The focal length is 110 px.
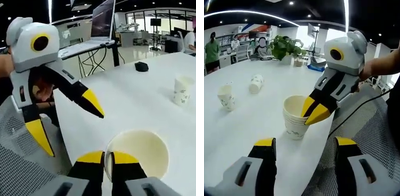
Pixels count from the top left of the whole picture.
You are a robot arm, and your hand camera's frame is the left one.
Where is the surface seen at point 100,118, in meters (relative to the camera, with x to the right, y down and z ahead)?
(0.007, 0.058, 0.292)

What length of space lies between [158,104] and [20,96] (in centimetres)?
33.9

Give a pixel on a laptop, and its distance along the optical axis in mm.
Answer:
(101,26), 498 mm

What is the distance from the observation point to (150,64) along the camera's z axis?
22.02 inches

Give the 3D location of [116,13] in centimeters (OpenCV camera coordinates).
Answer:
(94.6, -498.7, 478.9)

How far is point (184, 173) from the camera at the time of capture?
11.7 cm

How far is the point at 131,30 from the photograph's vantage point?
4.200 m

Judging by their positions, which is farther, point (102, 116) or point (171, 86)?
point (171, 86)

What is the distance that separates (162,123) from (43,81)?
28.8 centimetres

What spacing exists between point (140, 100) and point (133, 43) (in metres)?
5.150

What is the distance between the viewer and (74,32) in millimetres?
4943

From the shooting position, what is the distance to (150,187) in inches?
1.61

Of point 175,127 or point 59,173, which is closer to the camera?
point 59,173

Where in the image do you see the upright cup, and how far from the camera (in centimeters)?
(181, 90), 23.2 centimeters

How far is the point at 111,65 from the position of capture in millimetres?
2754

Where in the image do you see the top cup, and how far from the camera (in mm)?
[138, 153], 109 mm

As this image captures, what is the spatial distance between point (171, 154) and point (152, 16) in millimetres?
6124

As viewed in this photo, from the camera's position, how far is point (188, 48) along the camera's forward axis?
1.284 m

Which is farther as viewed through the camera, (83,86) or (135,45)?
(135,45)

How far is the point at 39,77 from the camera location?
0.576 ft
